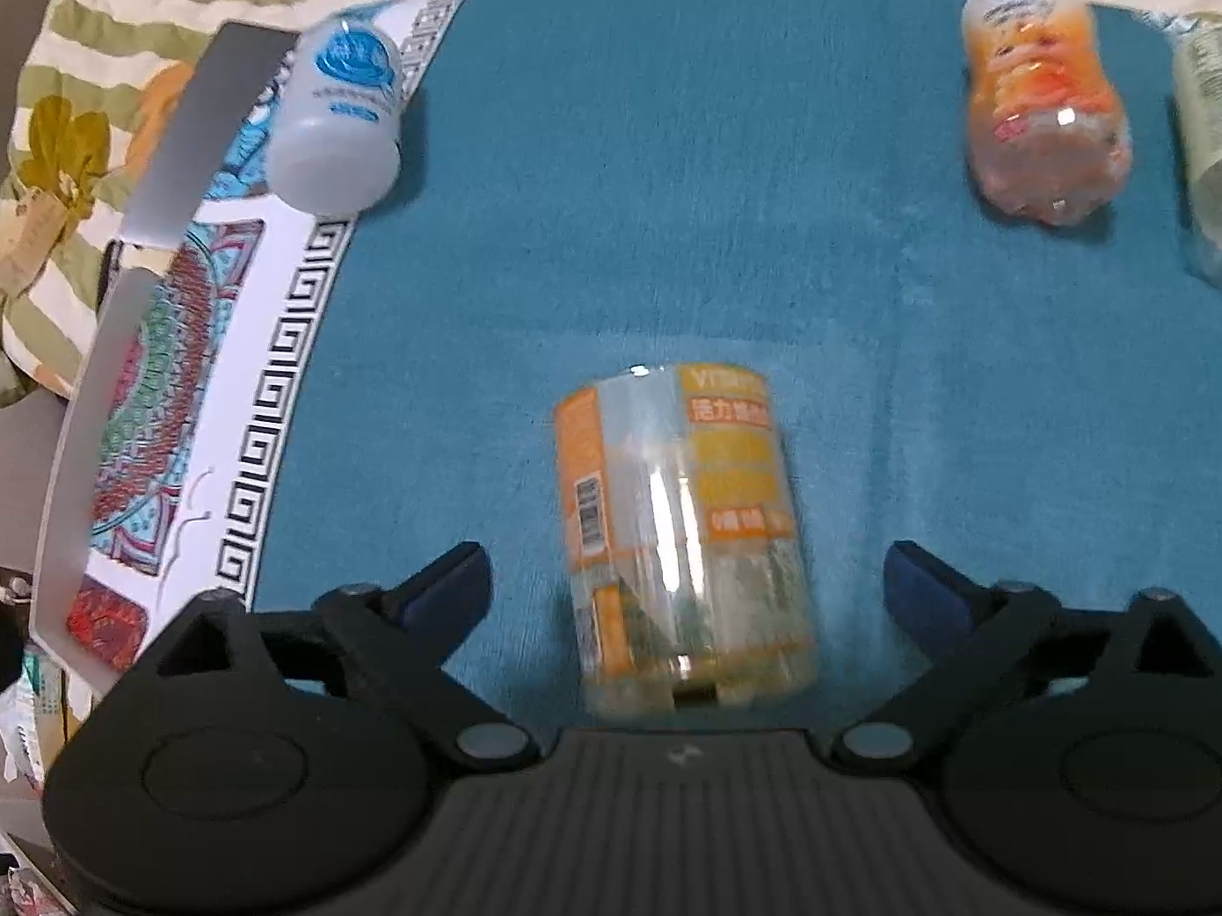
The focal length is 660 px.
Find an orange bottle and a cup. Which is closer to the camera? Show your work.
Orange bottle: at (1044, 102), depth ~ 17.0 cm
Cup: at (684, 533), depth ~ 14.2 cm
Depths: 14.2 < 17.0
Closer: cup
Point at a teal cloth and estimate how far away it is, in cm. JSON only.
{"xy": [675, 225], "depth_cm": 23.6}
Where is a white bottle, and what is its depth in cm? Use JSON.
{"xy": [338, 119], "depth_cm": 21.7}
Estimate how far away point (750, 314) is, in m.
0.219
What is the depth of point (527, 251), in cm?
24.2
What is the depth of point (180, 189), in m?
0.457
